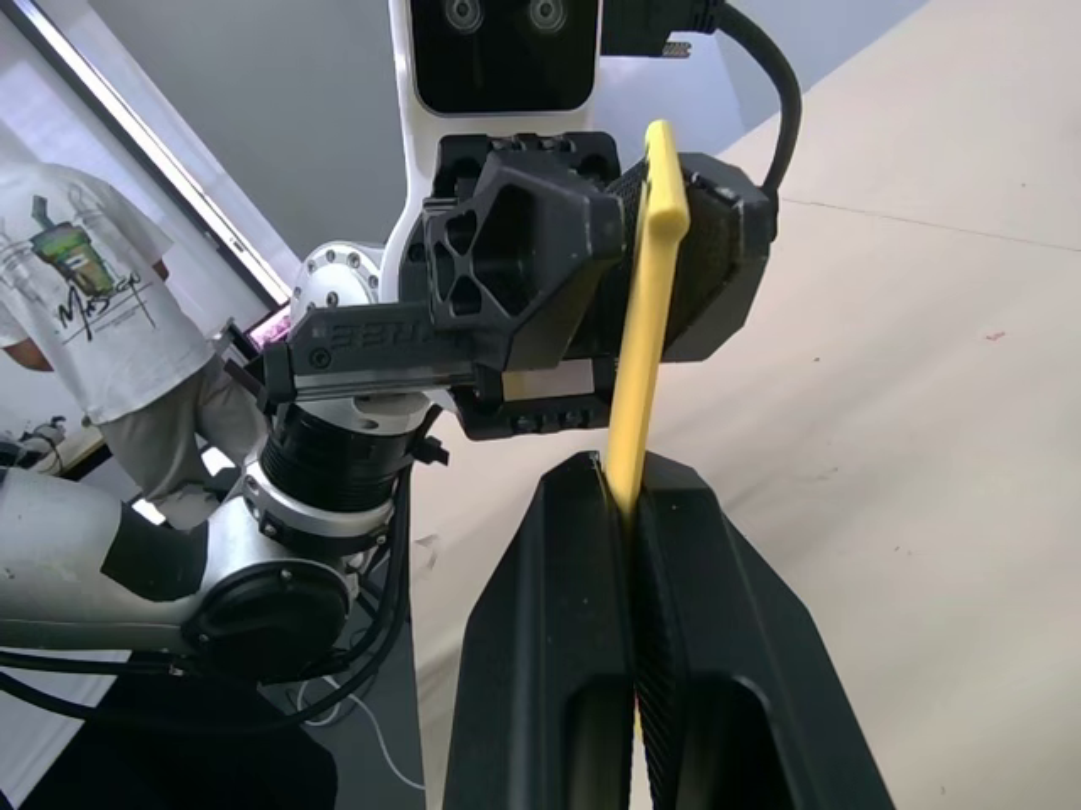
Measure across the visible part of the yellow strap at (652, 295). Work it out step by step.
True span: about 4.5 cm
Endpoints: (625, 518), (672, 138)
Apparent span = sqrt((672 - 625)^2 + (518 - 138)^2) = 383 px
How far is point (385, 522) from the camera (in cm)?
29.9
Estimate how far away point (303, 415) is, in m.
0.25
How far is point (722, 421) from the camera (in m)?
0.36
